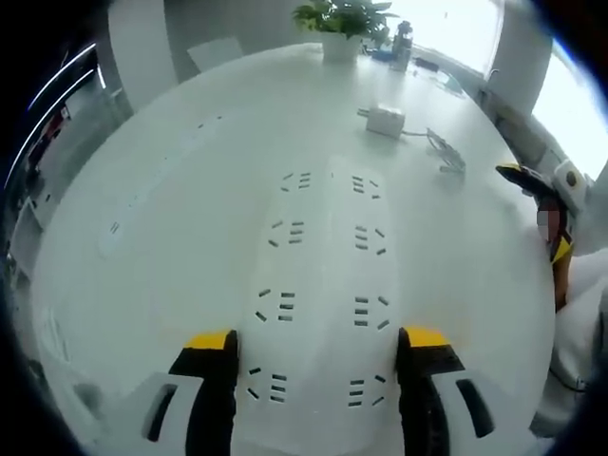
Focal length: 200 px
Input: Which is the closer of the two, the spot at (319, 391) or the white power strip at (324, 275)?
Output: spot at (319, 391)
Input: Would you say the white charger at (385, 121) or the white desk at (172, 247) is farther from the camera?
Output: white charger
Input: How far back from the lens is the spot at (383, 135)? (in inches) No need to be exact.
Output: 9
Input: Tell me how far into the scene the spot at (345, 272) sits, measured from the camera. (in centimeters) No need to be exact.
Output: 11
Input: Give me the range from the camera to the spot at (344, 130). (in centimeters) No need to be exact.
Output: 23
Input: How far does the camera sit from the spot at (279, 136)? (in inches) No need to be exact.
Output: 8
